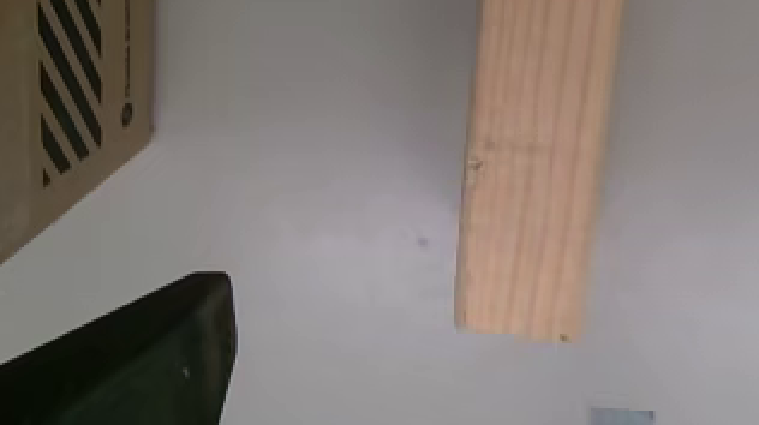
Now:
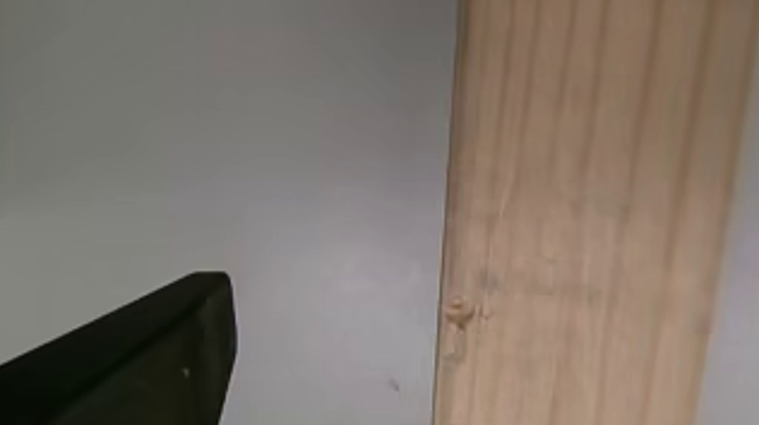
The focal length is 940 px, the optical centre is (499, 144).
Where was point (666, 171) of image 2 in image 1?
[577, 87]
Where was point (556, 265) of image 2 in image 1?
[524, 135]
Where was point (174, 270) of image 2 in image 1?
[285, 169]
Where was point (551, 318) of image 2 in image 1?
[521, 163]
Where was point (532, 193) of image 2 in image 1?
[512, 99]
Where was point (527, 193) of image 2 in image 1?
[510, 99]
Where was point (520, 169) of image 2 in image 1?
[506, 87]
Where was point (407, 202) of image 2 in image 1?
[432, 123]
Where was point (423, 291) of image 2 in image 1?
[442, 179]
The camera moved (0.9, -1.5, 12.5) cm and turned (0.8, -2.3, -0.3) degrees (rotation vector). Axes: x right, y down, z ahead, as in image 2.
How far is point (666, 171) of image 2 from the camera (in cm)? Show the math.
In image 1: (577, 87)
Lens distortion: small
Corrected for the turn = (577, 87) rotated by (-0.8, 2.3, 0.3) degrees = (615, 100)
Parallax in y = 100 - 171 = -71 px
Pixels from centre = 100 - 144 = -44 px
Depth = (focal length × move down - pixels from centre × move ahead) / parallax = (940 × (-1.5) - (-44) × 12.5) / (-71) = (-1410 - (-550)) / (-71) = -860 / (-71) = 12.1 cm
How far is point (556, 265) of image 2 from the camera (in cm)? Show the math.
In image 1: (524, 135)
Lens distortion: small
Corrected for the turn = (524, 135) rotated by (-0.8, 2.3, 0.3) degrees = (562, 148)
Parallax in y = 148 - 265 = -117 px
Pixels from centre = 148 - 144 = 4 px
Depth = (focal length × move down - pixels from centre × move ahead) / parallax = (940 × (-1.5) - 4 × 12.5) / (-117) = (-1410 - 50) / (-117) = -1460 / (-117) = 12.5 cm
